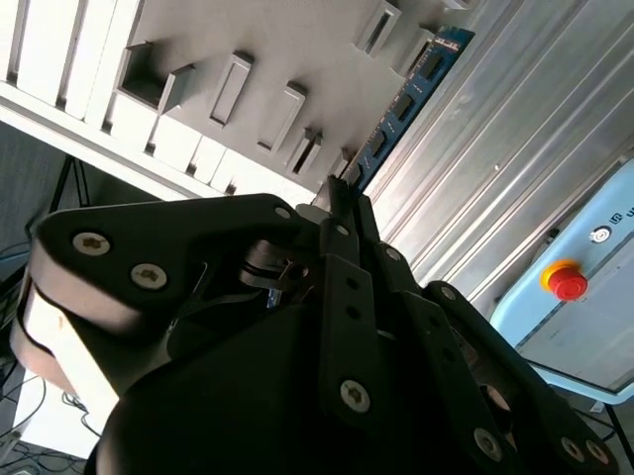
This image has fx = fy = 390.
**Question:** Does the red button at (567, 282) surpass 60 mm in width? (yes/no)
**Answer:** No.

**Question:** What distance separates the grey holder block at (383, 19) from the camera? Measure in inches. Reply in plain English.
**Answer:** From the viewpoint of this photo, the grey holder block at (383, 19) is 10.5 in away.

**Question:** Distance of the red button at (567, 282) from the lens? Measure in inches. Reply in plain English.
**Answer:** Relative to the camera, the red button at (567, 282) sits at a depth of 13.3 in.

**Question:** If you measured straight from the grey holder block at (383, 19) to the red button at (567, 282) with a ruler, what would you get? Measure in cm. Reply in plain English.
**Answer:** From the grey holder block at (383, 19) to the red button at (567, 282) it is 26.6 cm.

